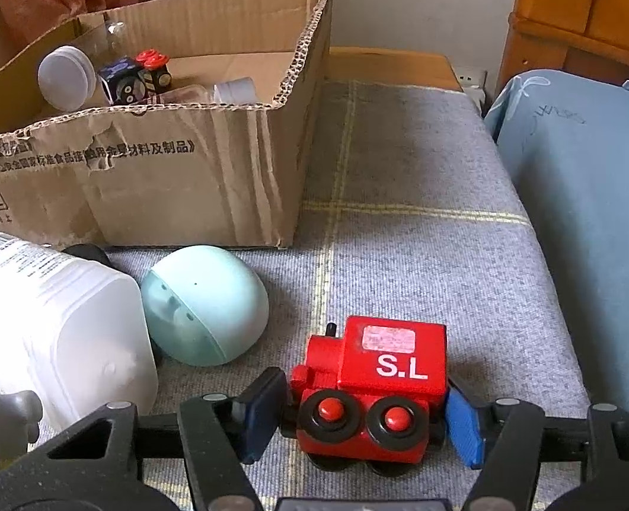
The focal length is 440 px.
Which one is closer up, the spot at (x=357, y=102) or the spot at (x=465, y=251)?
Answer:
spot at (x=465, y=251)
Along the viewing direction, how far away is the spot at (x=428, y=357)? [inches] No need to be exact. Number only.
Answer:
5
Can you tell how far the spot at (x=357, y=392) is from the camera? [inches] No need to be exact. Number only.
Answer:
5
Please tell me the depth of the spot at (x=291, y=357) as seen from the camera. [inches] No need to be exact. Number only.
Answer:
7
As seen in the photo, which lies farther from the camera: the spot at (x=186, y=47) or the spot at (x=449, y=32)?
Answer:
spot at (x=449, y=32)
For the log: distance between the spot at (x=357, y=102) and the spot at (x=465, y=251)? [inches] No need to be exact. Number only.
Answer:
6
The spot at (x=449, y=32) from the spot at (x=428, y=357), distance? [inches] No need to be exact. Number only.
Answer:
34
